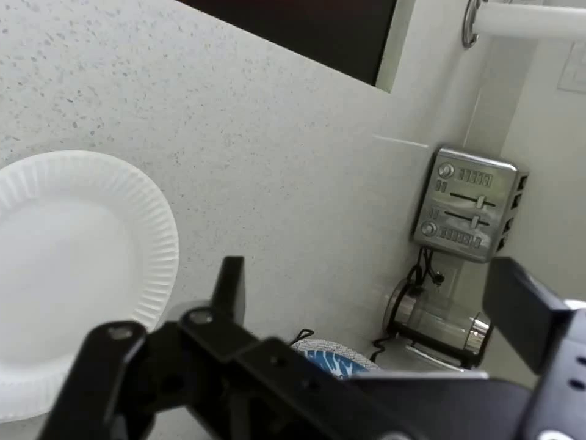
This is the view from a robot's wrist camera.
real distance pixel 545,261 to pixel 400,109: 71.4 cm
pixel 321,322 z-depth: 84.9 cm
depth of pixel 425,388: 9.3 cm
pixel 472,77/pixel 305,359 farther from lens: pixel 472,77
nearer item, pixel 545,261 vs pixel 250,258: pixel 250,258
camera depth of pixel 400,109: 83.8 cm
